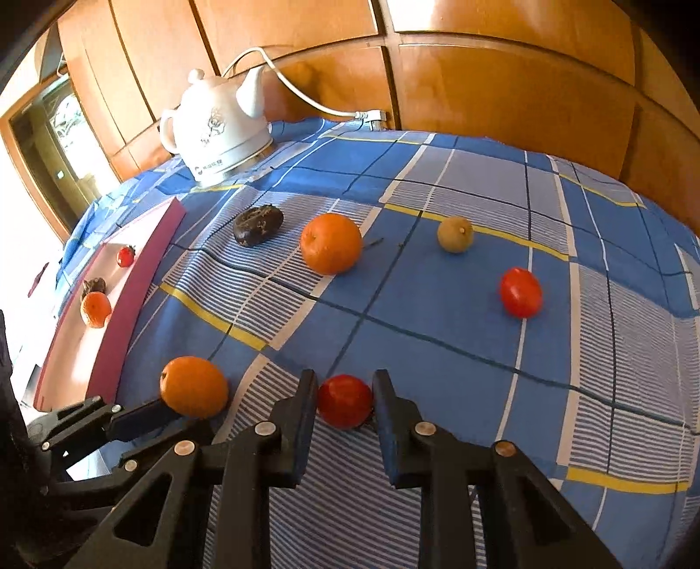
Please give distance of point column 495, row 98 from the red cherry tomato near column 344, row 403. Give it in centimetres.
Somewhere around 41.7 cm.
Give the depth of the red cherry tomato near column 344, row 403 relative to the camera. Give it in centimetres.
Estimated at 10.9 cm.
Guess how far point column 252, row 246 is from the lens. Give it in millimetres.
220 mm or so.
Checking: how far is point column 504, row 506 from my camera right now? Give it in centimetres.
That's 4.3 cm.
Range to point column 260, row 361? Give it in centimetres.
15.0 cm or so.
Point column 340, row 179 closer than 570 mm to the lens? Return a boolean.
True
